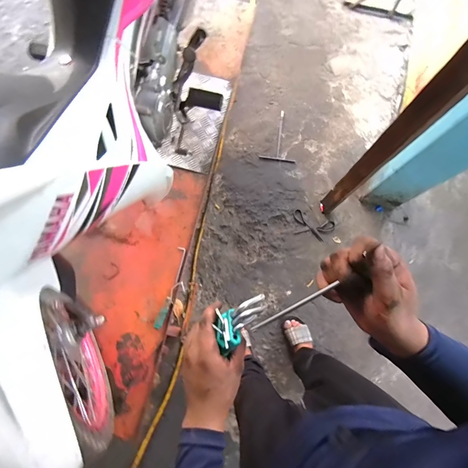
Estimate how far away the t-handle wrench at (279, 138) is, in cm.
149.2
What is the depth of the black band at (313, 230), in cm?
140.5
